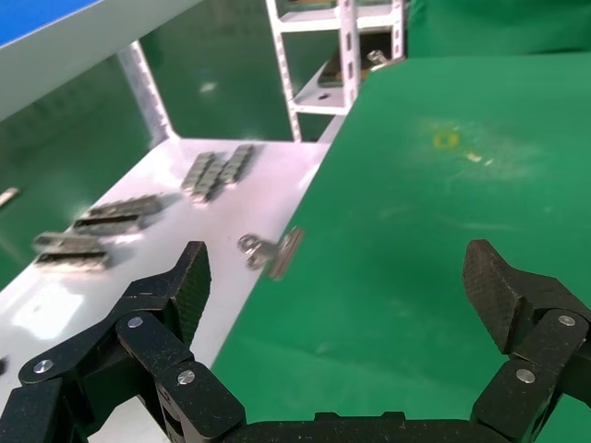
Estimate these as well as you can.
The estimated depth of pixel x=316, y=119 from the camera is 2267 mm.
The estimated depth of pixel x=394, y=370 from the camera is 342 mm.
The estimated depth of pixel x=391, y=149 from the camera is 566 mm.
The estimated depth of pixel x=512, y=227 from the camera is 428 mm.
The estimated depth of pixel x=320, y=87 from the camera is 1862 mm.
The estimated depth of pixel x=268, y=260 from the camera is 458 mm.
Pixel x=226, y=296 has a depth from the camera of 566 mm.
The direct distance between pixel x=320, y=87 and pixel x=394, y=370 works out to 1695 mm.
